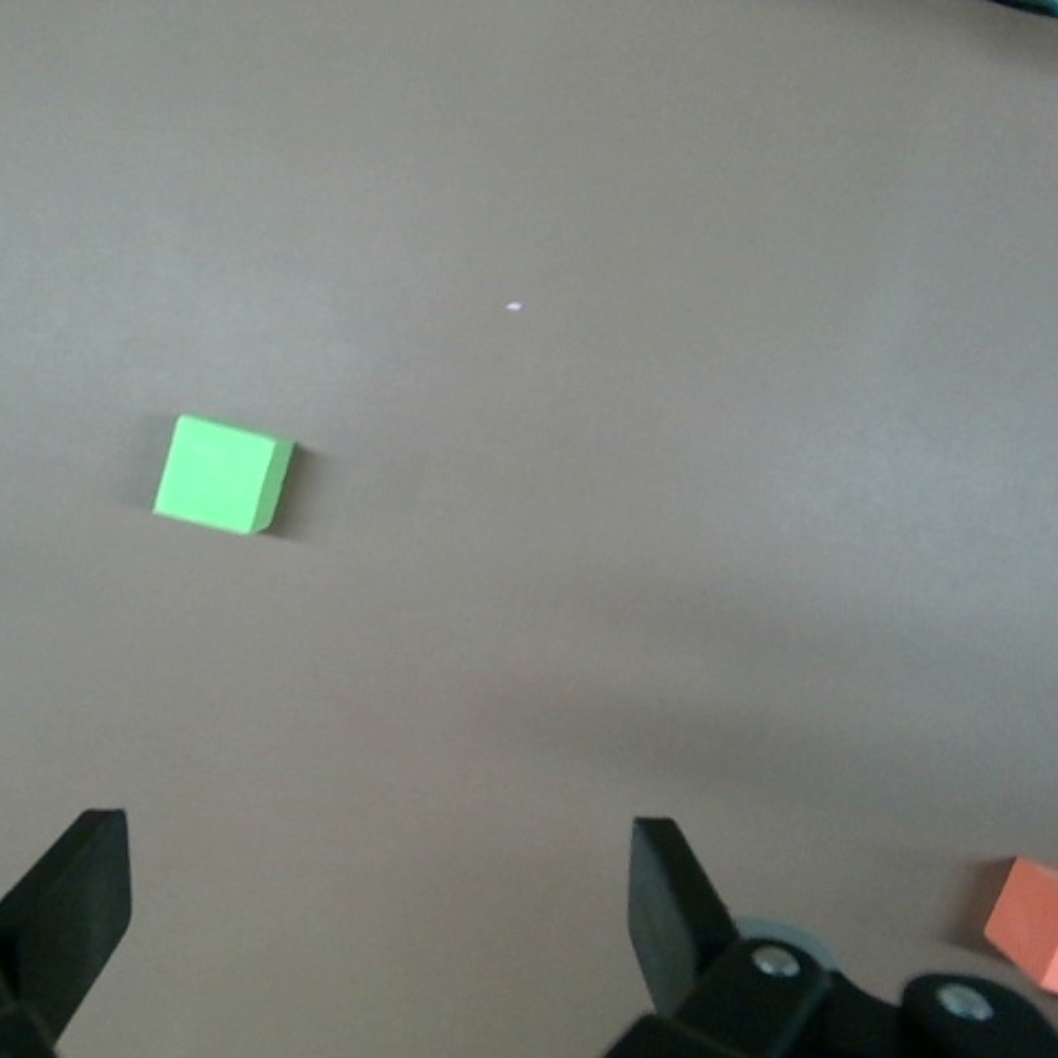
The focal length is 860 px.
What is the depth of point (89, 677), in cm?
58.1
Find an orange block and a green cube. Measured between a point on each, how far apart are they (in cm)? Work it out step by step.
Orange block: pixel (1056, 924), depth ≈ 52.0 cm
Green cube: pixel (223, 474), depth ≈ 50.5 cm
Offset across the image ≈ 57.6 cm
Depth offset = 52.0 - 50.5 = 1.5 cm
Total distance = √(offset across the image² + depth offset²) = √(57.6² + 1.5²) = 57.6 cm
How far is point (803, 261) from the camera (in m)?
0.541
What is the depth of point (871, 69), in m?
0.530
